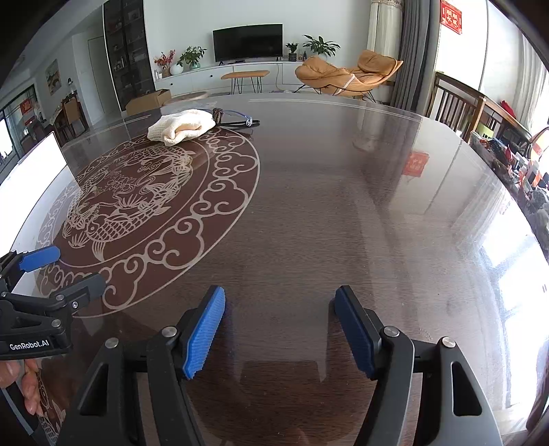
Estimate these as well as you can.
[INFO] distance camera to the cream knitted cloth (inches): 9.0
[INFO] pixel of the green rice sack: No green rice sack visible.
[INFO] proximity winner pixel (210, 218) vs pixel (269, 266): pixel (269, 266)
[INFO] round table position in the image: (343, 206)
[INFO] more distant of pixel (275, 150) / pixel (145, 257): pixel (275, 150)
